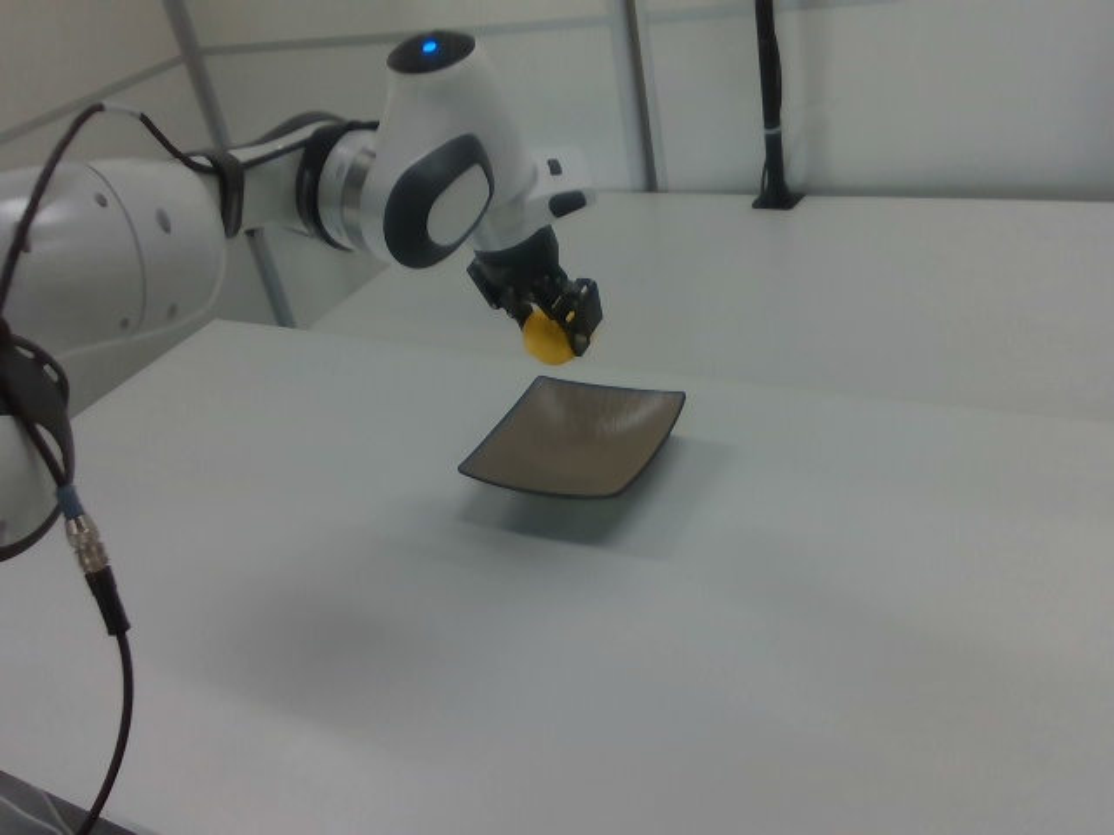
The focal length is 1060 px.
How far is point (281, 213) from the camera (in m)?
0.843
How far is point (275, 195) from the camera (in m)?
0.831
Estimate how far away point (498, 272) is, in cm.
95.8
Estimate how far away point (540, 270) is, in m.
0.962
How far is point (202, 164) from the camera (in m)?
0.762
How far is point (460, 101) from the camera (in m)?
0.803
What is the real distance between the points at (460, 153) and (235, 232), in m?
0.182
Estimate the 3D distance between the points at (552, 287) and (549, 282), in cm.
0.7
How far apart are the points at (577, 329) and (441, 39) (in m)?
0.315
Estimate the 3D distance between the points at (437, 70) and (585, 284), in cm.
25.8
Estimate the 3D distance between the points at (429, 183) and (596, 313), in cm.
27.3
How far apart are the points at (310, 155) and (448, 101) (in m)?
0.120
